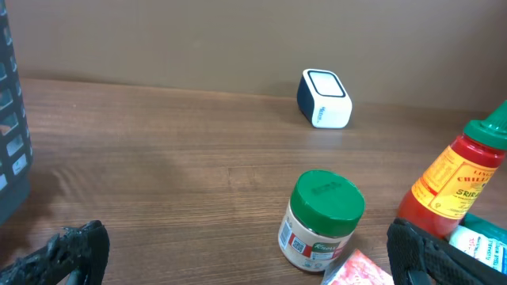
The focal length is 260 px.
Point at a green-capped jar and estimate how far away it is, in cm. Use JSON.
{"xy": [326, 203], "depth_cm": 23.1}
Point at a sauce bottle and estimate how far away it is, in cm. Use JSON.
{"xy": [437, 202], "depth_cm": 29.5}
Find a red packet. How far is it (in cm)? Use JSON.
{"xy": [360, 272], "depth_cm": 23.9}
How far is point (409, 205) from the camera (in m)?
0.32
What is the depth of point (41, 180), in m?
0.30
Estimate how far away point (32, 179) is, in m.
0.30
